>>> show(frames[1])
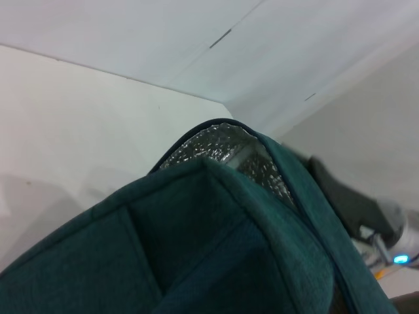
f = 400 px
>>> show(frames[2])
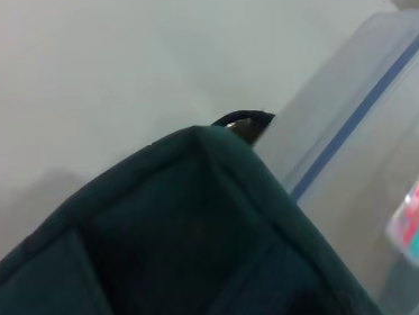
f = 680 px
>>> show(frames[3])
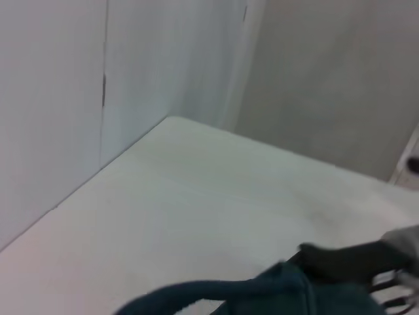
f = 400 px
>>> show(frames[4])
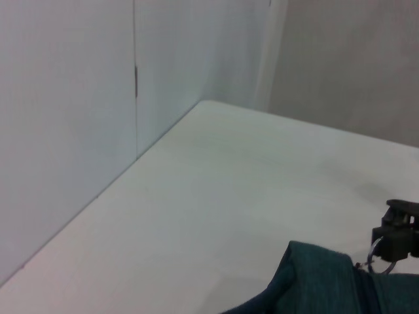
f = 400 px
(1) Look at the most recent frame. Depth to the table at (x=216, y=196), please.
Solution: 541 mm
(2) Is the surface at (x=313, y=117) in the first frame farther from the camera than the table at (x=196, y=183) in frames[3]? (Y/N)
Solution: Y
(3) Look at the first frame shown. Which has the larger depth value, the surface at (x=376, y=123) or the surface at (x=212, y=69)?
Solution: The surface at (x=376, y=123)
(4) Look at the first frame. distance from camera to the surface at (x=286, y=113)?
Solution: 1285 mm
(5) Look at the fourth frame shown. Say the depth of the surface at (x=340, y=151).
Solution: 672 mm
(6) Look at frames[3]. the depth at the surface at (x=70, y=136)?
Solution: 475 mm
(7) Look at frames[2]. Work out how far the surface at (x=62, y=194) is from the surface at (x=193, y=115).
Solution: 135 mm
